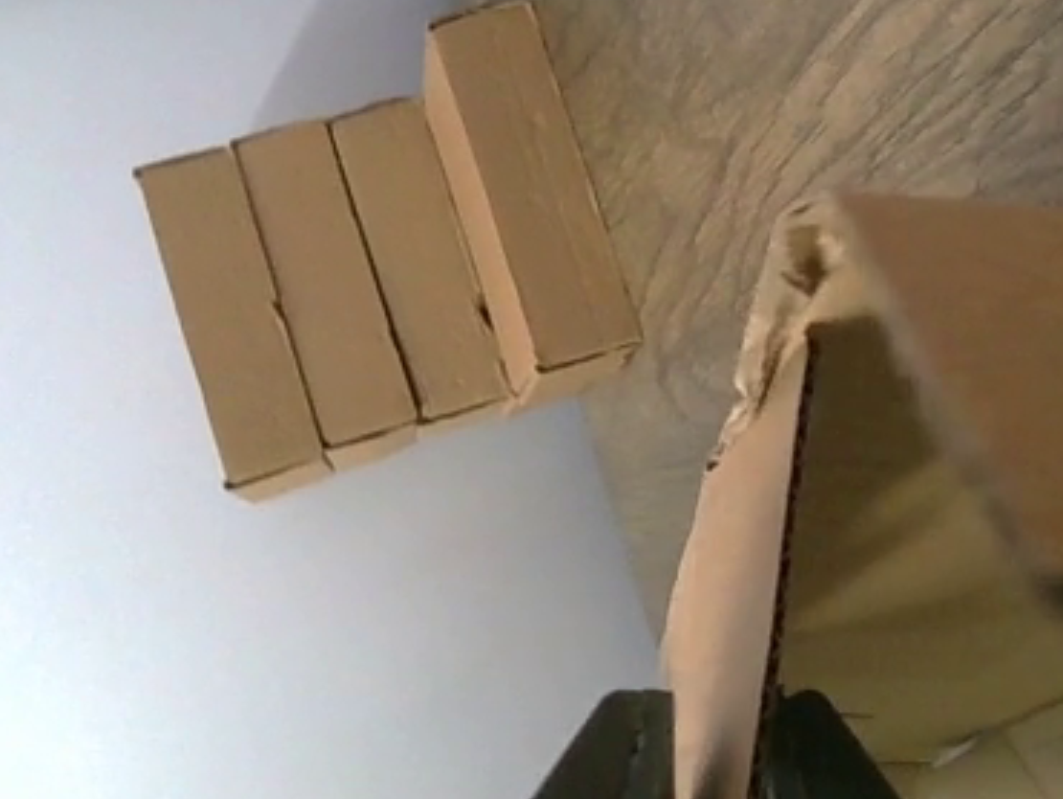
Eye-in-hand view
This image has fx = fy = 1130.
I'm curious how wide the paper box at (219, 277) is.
Roughly 50 millimeters
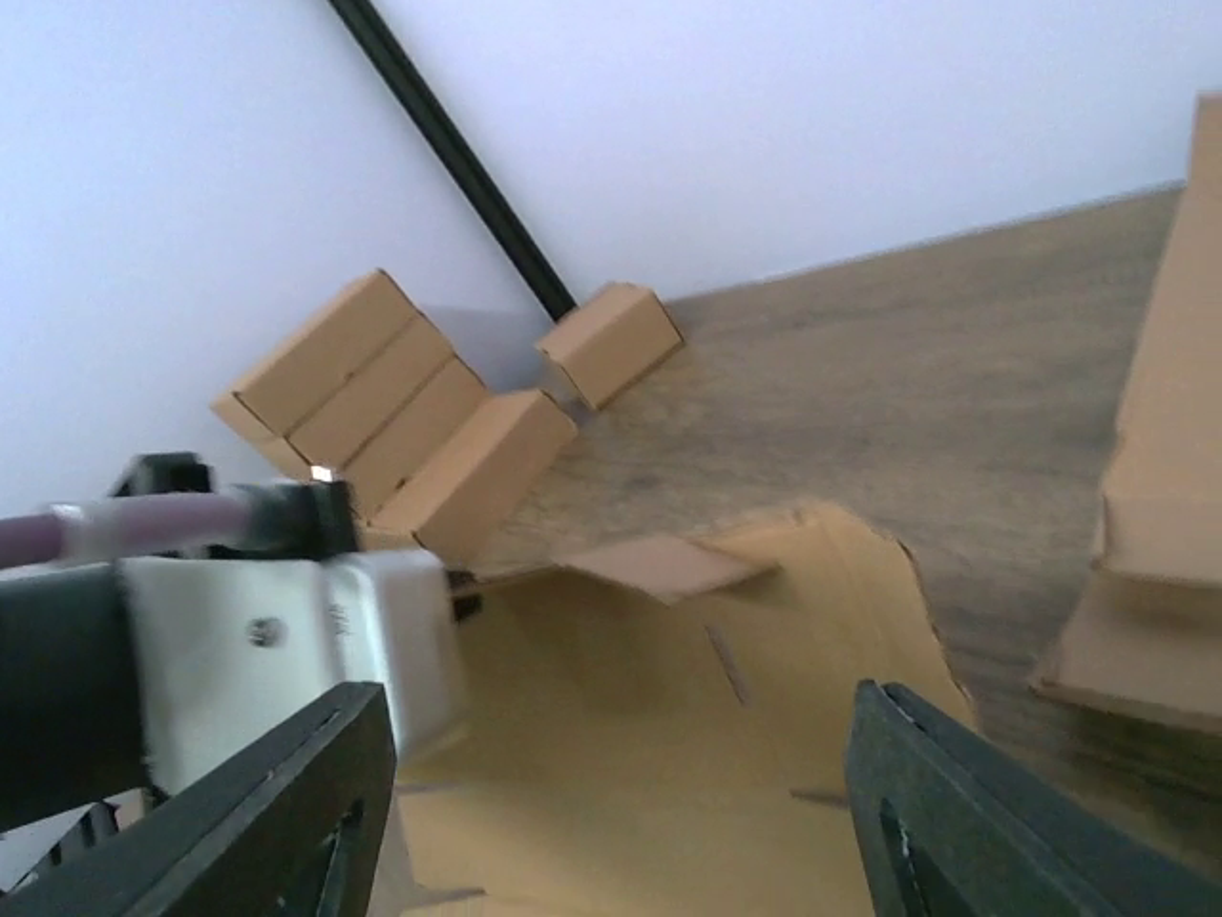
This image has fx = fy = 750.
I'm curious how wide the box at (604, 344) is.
Roughly 112 millimeters
